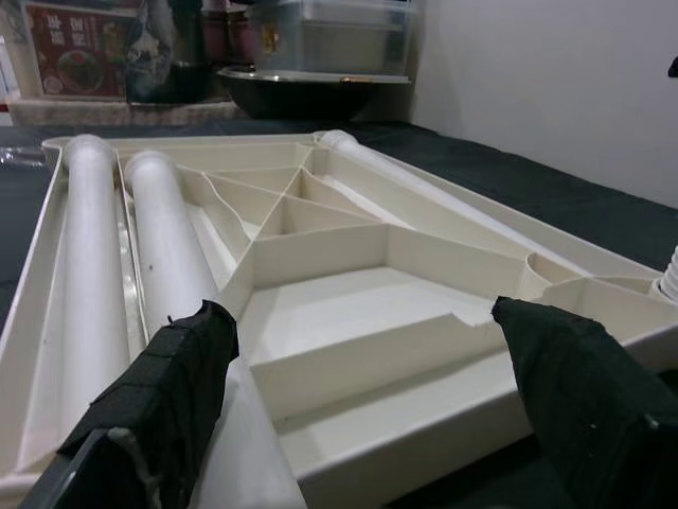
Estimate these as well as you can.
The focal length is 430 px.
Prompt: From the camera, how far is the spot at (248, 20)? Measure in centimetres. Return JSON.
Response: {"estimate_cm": 104}

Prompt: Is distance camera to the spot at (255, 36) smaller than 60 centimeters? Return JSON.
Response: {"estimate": false}

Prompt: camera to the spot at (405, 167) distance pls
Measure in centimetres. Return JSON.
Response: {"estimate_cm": 45}

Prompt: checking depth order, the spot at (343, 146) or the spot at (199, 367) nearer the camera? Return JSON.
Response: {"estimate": "spot at (199, 367)"}

